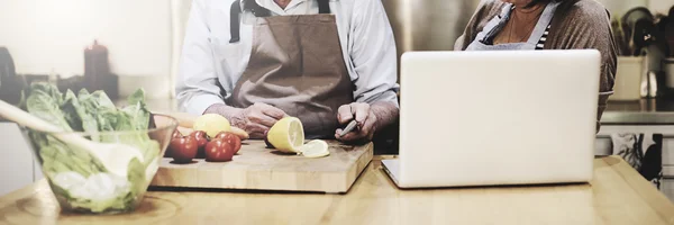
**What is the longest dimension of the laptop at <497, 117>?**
Roughly 0.33 metres

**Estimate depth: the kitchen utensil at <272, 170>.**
Roughly 1.84 metres

